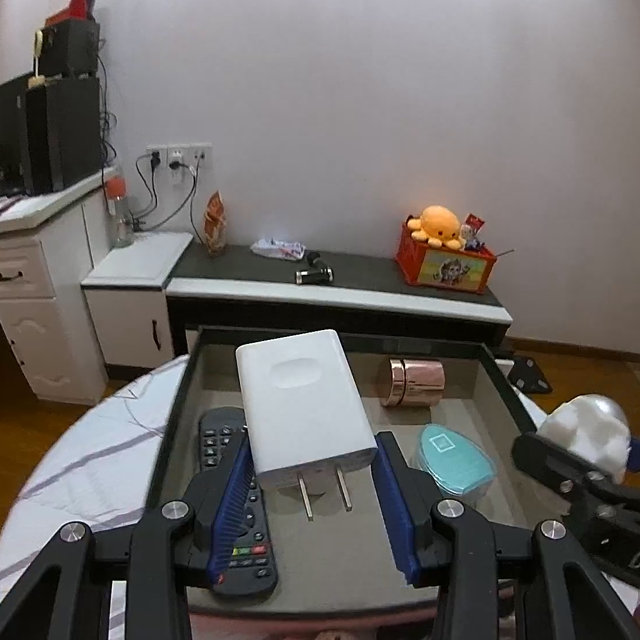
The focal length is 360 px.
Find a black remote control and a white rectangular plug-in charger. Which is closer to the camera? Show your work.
Black remote control: at (257, 571), depth ≈ 18.3 cm
White rectangular plug-in charger: at (302, 405), depth ≈ 11.6 cm
Compare the depths: 11.6 < 18.3
Closer to the camera: white rectangular plug-in charger
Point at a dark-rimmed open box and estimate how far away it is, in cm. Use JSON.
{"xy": [175, 426], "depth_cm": 23.4}
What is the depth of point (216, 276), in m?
1.11
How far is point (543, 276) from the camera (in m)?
1.43
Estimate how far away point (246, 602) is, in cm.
17.5
